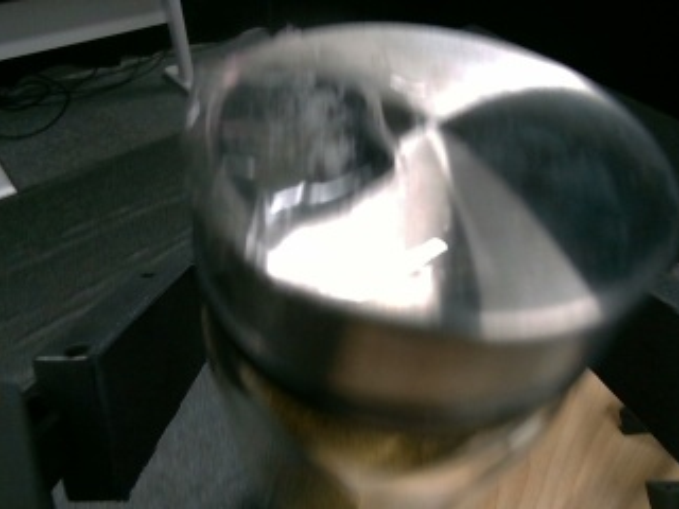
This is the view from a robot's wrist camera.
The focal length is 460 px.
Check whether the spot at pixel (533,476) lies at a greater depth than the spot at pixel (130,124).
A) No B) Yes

A

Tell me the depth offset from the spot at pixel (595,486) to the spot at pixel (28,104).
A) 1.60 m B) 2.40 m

B

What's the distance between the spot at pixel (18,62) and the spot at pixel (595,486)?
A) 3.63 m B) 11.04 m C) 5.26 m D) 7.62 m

A

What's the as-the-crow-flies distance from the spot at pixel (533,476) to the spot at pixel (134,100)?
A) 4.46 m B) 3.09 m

B

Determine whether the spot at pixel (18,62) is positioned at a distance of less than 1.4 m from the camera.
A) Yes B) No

B

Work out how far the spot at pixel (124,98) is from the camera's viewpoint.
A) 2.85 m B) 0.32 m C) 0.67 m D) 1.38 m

A

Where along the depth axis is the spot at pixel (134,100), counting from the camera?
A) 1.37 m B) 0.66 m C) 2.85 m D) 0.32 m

C

